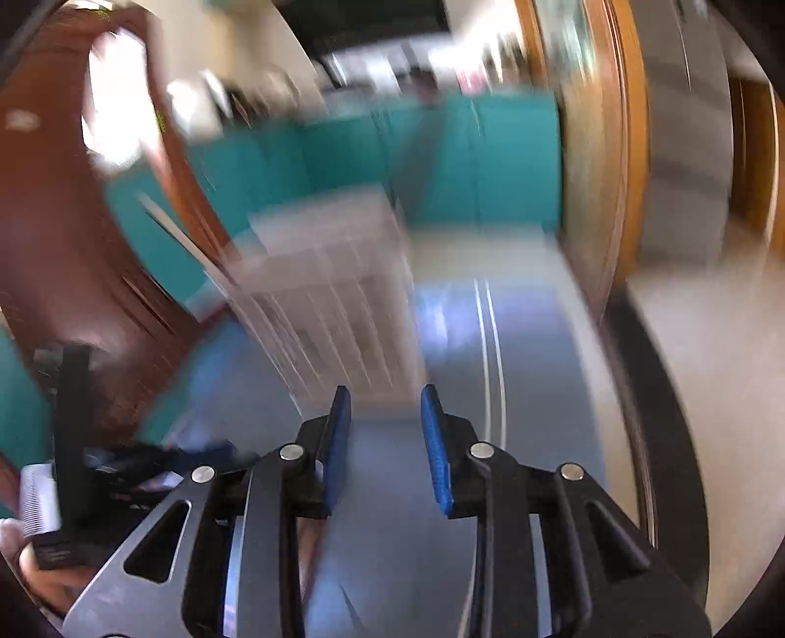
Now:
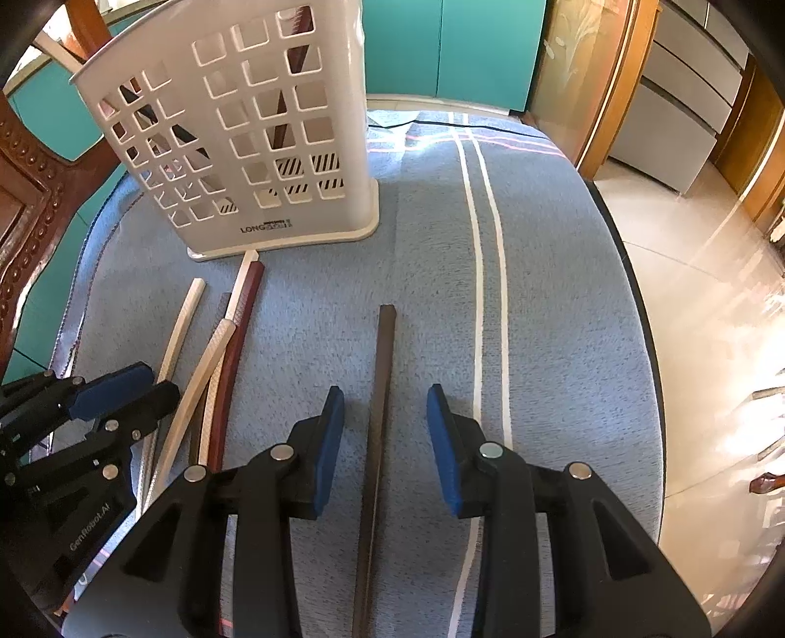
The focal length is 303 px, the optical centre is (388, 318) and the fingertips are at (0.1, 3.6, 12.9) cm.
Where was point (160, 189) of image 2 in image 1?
[277, 357]
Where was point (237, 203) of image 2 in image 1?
[334, 378]
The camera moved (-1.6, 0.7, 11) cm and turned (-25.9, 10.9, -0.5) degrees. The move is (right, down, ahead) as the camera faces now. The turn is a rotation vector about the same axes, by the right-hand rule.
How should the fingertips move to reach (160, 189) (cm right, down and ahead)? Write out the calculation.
Same point in image 1: (277, 357)
Lens distortion: too large to triangulate
Depth by eye ≈ 11.7 cm
Right of the camera ≈ -12.2 cm
Down from the camera ≈ -6.9 cm
From the fingertips = (right, down, depth) - fingertips = (-12.2, -6.9, 11.7) - (0.1, 3.6, 12.9) = (-12.3, -10.5, -1.2) cm
Is that point where the fingertips would close? no
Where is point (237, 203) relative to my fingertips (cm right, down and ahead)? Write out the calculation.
Same point in image 1: (334, 378)
Lens distortion: too large to triangulate
Depth by eye ≈ 13.7 cm
Right of the camera ≈ -7.9 cm
Down from the camera ≈ -6.1 cm
From the fingertips = (right, down, depth) - fingertips = (-7.9, -6.1, 13.7) - (0.1, 3.6, 12.9) = (-8.0, -9.7, 0.8) cm
Is that point where the fingertips would close? no
